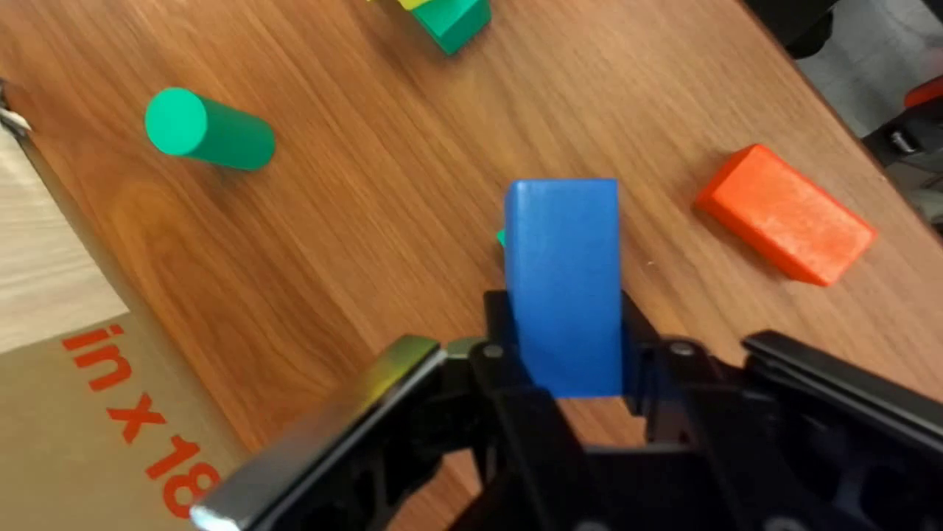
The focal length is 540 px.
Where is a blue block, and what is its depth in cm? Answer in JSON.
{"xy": [565, 259], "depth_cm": 15.5}
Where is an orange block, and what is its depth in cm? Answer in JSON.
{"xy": [791, 217], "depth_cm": 22.0}
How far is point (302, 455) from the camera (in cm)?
9.0
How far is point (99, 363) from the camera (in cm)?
28.2
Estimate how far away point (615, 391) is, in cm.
15.3
